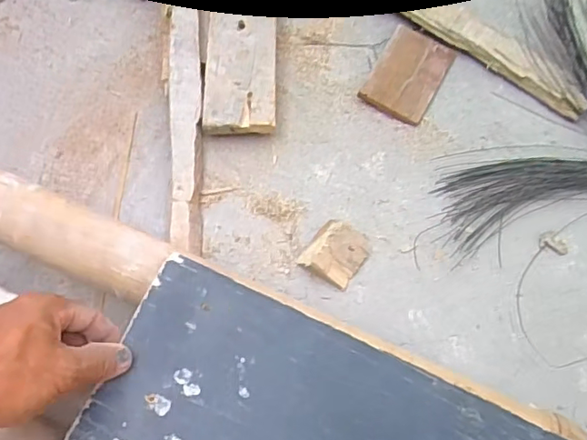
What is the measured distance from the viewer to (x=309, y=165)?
2.097 ft

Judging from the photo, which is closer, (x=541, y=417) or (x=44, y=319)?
(x=44, y=319)

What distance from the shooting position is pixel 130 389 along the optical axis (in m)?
0.431

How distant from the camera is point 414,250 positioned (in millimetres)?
603

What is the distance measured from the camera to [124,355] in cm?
42.8

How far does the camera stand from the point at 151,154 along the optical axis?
64.0 centimetres

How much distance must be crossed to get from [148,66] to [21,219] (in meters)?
0.264

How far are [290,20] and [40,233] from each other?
39.8cm

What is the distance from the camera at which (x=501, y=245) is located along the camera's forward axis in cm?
60.7

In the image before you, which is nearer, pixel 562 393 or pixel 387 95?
pixel 562 393

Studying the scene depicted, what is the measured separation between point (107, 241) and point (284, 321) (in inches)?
6.53

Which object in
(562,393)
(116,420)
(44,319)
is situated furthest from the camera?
(562,393)

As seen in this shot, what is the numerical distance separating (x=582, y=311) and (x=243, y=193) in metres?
0.371

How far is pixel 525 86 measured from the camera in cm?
68.0

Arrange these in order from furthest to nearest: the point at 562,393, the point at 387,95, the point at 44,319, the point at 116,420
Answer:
1. the point at 387,95
2. the point at 562,393
3. the point at 116,420
4. the point at 44,319

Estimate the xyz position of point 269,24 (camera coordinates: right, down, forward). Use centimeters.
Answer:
(-2.7, -22.1, 65.3)

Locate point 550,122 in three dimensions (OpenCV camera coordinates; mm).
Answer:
(299, -114, 672)

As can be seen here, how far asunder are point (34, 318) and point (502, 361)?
1.396 ft

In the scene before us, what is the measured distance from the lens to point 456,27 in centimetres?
69.0

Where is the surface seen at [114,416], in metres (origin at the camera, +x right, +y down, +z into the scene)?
(-0.131, 0.145, 0.424)

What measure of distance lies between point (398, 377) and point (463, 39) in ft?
1.399

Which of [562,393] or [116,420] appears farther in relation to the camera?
[562,393]

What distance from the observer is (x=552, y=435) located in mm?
429
